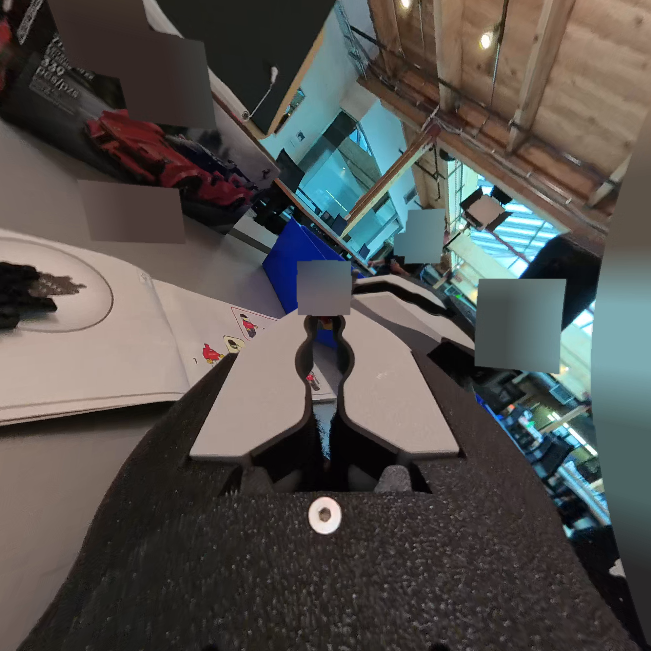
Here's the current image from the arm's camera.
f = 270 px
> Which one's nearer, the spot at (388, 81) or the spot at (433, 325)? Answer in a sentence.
The spot at (433, 325) is closest.
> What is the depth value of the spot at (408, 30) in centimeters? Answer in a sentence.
The camera is 390.7 cm from the spot at (408, 30).
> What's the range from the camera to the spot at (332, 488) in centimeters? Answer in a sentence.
I'd say 20.4 cm.
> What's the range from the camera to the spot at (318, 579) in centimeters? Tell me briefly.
4.2 cm or so.
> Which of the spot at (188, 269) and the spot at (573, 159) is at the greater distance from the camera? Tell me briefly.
The spot at (573, 159), by depth.
